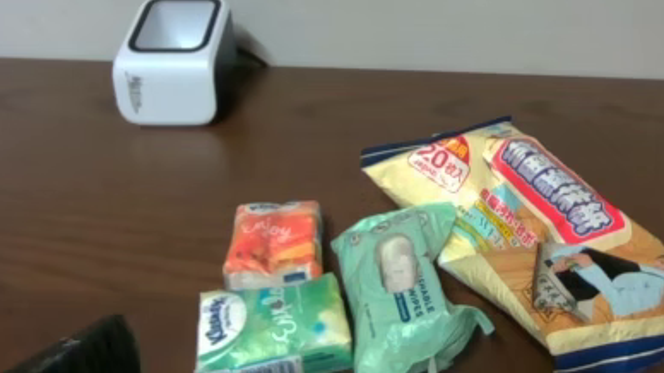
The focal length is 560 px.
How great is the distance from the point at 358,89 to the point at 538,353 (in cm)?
34.9

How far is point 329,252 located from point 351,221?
3.5cm

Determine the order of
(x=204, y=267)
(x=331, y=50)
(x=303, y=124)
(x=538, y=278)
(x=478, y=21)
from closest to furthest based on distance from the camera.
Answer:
(x=538, y=278) → (x=204, y=267) → (x=303, y=124) → (x=478, y=21) → (x=331, y=50)

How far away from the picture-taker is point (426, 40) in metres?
0.58

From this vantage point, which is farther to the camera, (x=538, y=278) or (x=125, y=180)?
(x=125, y=180)

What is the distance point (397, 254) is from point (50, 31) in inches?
21.20

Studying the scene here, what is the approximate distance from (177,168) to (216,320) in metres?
0.21

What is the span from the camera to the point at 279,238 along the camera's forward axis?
334mm

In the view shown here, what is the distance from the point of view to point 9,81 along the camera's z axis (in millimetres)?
632

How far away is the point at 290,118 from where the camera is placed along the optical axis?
1.729ft

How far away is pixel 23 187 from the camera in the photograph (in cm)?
45.7

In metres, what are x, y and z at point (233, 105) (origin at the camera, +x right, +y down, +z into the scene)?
(-0.093, -0.080, 0.558)

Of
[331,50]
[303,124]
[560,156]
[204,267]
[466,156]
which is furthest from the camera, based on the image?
[331,50]

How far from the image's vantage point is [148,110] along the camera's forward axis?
515 millimetres

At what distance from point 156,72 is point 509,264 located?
1.160 feet

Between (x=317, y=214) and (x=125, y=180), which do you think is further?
(x=125, y=180)

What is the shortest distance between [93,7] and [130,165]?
0.838 ft

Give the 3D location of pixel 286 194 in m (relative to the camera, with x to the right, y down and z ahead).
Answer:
(-0.032, 0.005, 0.426)

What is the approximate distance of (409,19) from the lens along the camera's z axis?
1.870ft

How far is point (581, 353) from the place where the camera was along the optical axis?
23.3 centimetres

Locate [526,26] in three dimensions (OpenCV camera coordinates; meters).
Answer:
(0.203, -0.167, 0.550)

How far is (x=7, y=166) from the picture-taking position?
48.3 centimetres
